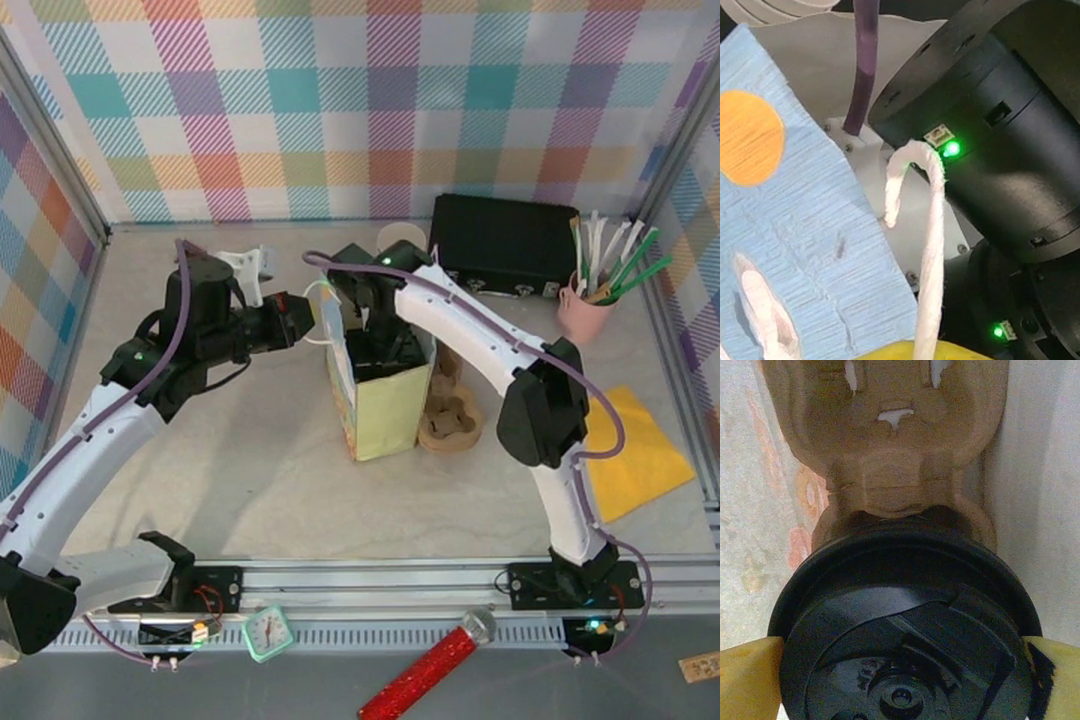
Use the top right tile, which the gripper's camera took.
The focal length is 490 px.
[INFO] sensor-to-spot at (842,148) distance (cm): 22.4
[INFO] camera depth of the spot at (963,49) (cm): 10.9
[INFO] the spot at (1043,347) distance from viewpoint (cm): 15.7
